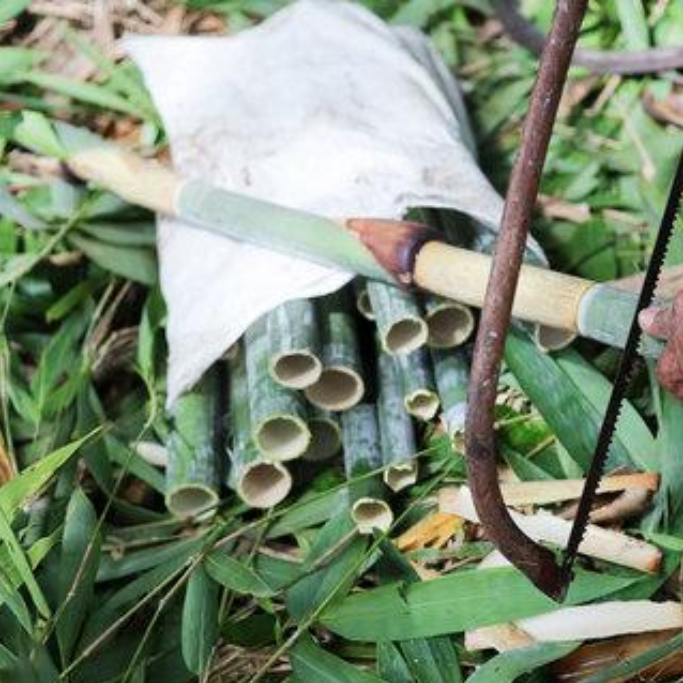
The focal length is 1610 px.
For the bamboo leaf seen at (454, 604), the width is 4.2 cm.
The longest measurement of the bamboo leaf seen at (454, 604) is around 23.9 cm.
